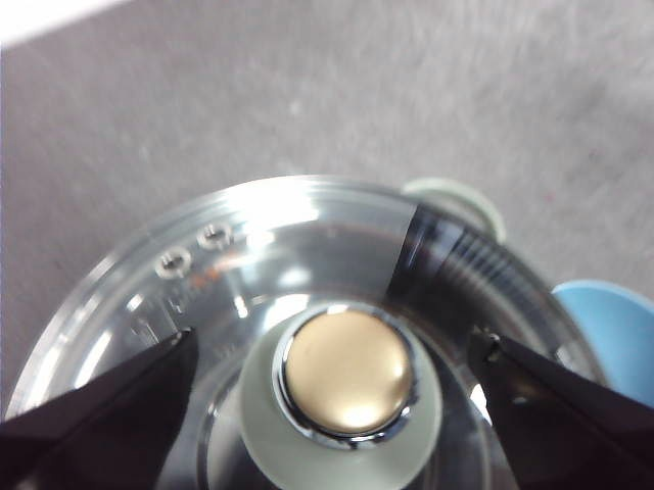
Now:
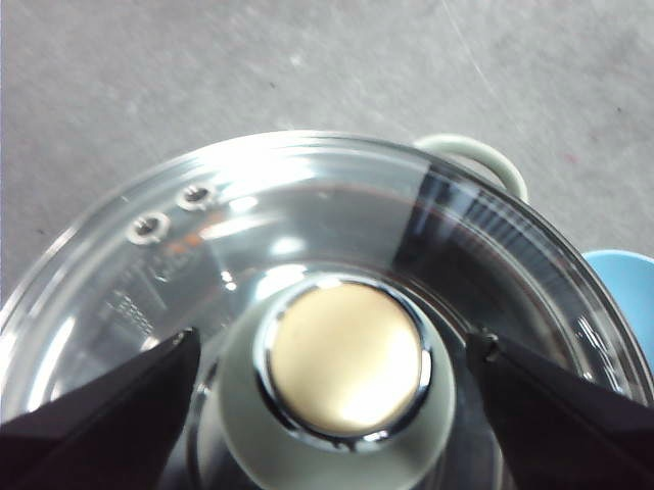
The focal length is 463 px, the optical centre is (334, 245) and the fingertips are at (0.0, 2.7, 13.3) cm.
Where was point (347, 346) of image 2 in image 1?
[349, 362]
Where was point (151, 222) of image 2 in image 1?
[176, 258]
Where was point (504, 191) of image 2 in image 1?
[485, 231]
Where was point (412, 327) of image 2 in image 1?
[404, 347]
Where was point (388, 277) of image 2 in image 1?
[383, 306]
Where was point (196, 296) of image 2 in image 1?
[210, 322]
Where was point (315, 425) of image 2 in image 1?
[323, 426]
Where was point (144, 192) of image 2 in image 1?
[167, 231]
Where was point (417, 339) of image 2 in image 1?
[408, 356]
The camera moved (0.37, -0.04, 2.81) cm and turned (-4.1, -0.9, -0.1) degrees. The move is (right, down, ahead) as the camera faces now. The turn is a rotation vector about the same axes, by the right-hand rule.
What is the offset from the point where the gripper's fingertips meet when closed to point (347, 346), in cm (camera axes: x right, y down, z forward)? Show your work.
Same point in image 1: (349, 362)
Lens distortion: small
With the camera's turn undone = (349, 362) rotated by (4.1, 0.9, 0.1) degrees = (356, 327)
Parallax in y = 327 − 346 = -19 px
Pixels from centre = 327 − 245 = 82 px
Depth = (focal length × move down − pixels from centre × move ahead) / parallax = (463 × (-0.04) − 82 × 2.81) / (-19) = (-18.52 − 230.42) / (-19) = -248.94 / (-19) = 13.1 cm
Right of the camera = (x − centre x) × depth / focal length = (347 − 334) × 13.1 / 463 = 0.4 cm
Down from the camera = (y − centre y) × depth / focal length = (346 − 245) × 13.1 / 463 = 2.9 cm
Offset = (right, down, depth) − fingertips = (0.4, 2.9, 13.1) − (0.0, 2.7, 13.3) = (0.4, 0.2, -0.2) cm
Between the fingers? yes
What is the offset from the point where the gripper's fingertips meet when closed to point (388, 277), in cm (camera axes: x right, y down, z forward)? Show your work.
Same point in image 1: (383, 306)
Lens distortion: small
With the camera's turn undone = (383, 306) rotated by (4.1, 0.9, 0.1) degrees = (390, 273)
Parallax in y = 273 − 277 = -4 px, too small to triangulate
Estimated depth ≈ 25.9 cm
Right of the camera = (x − centre x) × depth / focal length = (388 − 334) × 25.9 / 463 = 3.0 cm
Down from the camera = (y − centre y) × depth / focal length = (277 − 245) × 25.9 / 463 = 1.8 cm
Offset = (right, down, depth) − fingertips = (3.0, 1.8, 25.9) − (0.0, 2.7, 13.3) = (3.0, -0.9, 12.6) cm
Between the fingers? no
